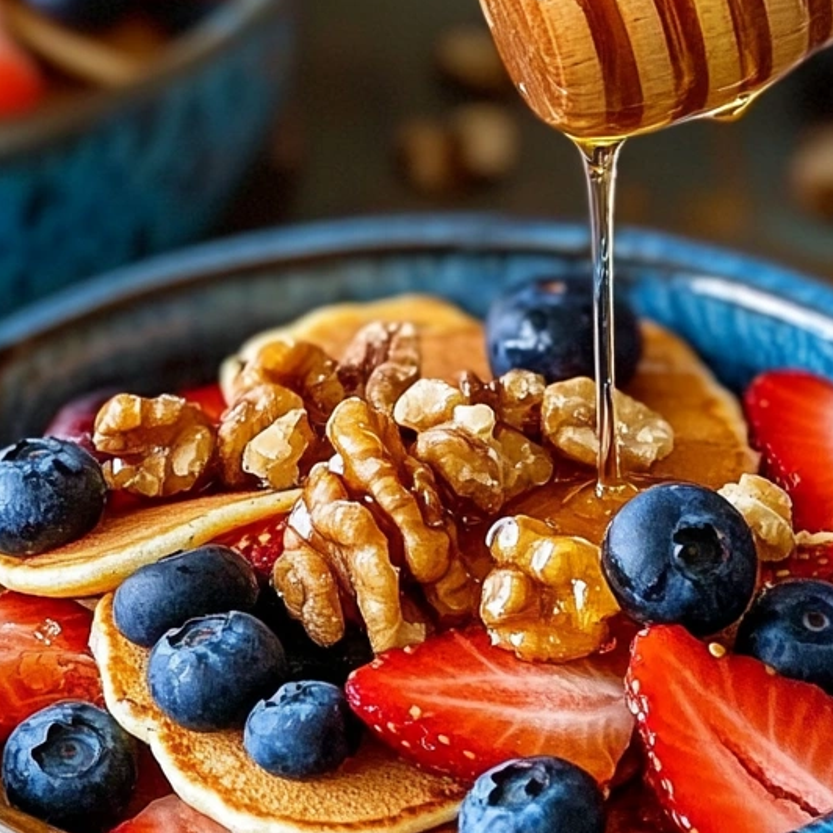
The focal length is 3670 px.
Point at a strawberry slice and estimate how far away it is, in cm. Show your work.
Location: (492, 706)
Opposite edges: (345, 691), (630, 722)
Size in the image = √((630 − 345)² + (722 − 691)²) = 287 px
Physical size ≈ 2.9 cm
Depth = focal length × physical size / size in the image = 3670 × 2.9 / 287 = 37.1 cm
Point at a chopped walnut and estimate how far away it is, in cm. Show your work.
Location: (393, 486)
Opposite edges: (343, 401), (443, 573)
Size in the image = √((443 − 343)² + (573 − 401)²) = 199 px
Physical size ≈ 2.1 cm
Depth = focal length × physical size / size in the image = 3670 × 2.1 / 199 = 38.7 cm
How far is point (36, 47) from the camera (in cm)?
50.4
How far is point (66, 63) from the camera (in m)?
0.502
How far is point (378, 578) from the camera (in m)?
0.372
